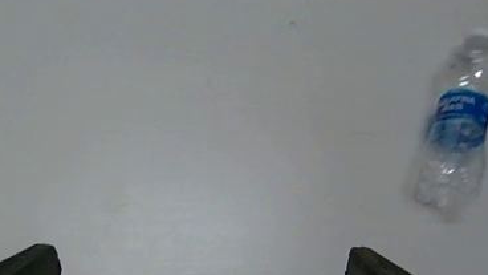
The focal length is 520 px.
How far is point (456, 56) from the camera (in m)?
0.63
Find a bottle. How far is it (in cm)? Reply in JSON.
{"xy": [468, 81], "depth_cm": 57.8}
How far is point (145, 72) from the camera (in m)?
0.58
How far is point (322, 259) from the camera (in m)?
0.54
